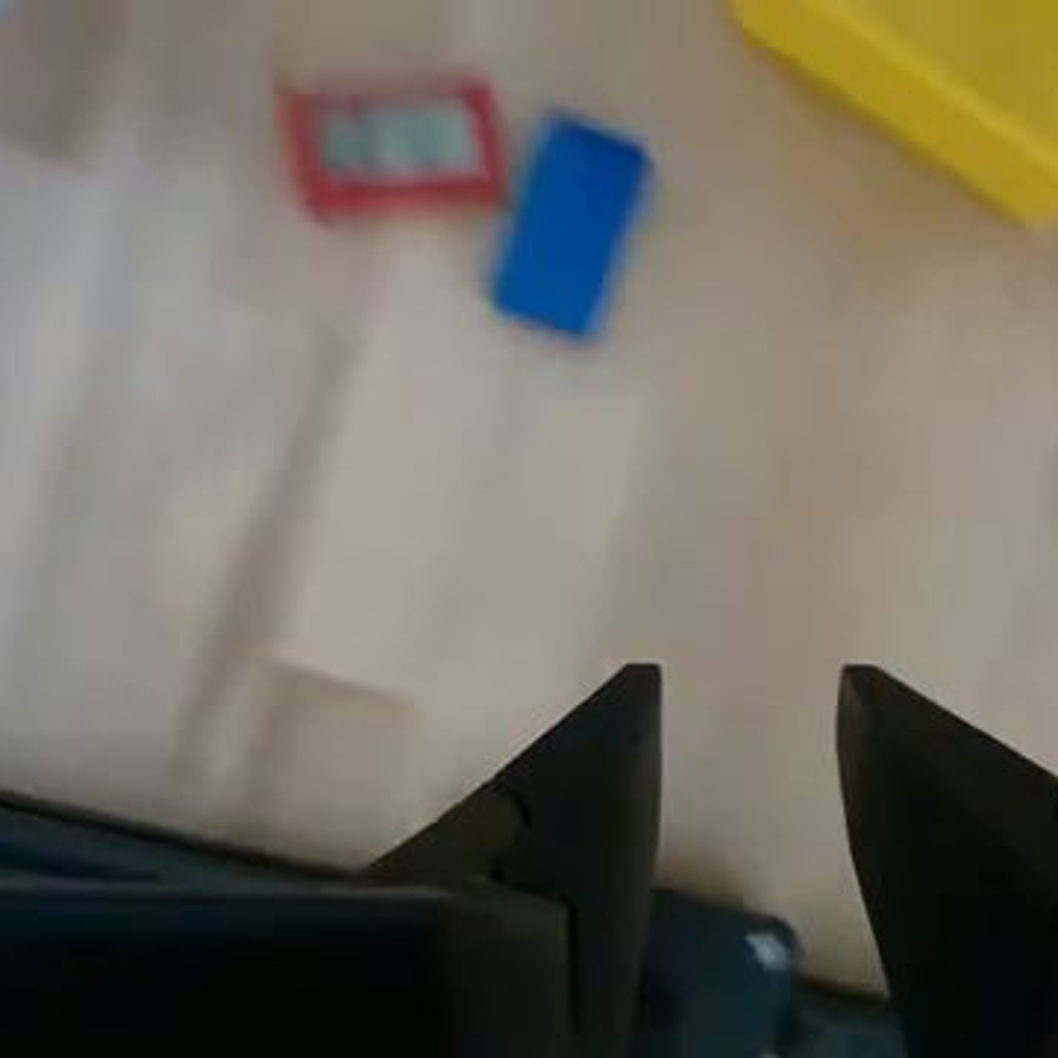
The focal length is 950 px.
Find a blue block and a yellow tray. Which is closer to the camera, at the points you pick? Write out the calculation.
Blue block: pixel (586, 177), depth ≈ 29.2 cm
Yellow tray: pixel (1056, 92), depth ≈ 32.6 cm
Comparison: 29.2 < 32.6
Closer to the camera: blue block
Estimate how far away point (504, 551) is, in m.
0.308
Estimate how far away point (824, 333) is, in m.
0.320
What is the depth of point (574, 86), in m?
0.307
